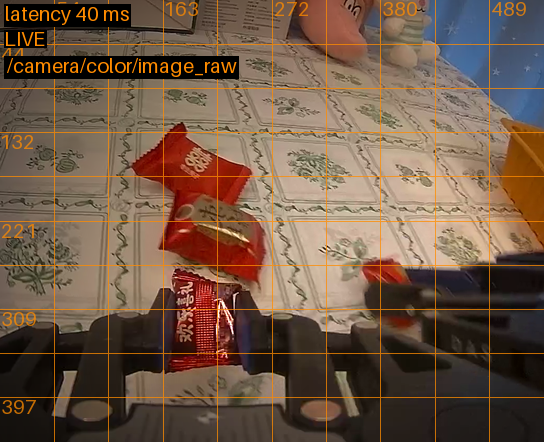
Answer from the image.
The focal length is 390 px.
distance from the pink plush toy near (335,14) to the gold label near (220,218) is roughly 15.9 in
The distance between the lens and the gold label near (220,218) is 8.3 in.
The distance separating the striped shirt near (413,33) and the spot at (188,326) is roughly 22.2 in.
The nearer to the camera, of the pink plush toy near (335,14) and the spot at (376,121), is the spot at (376,121).
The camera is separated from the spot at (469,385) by 2.6 in.
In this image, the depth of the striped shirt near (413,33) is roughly 20.7 in.
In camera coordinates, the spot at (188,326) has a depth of 5.2 in.
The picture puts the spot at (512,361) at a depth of 4.6 in.
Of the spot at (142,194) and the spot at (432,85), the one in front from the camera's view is the spot at (142,194).
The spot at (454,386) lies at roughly 2.7 in from the camera.
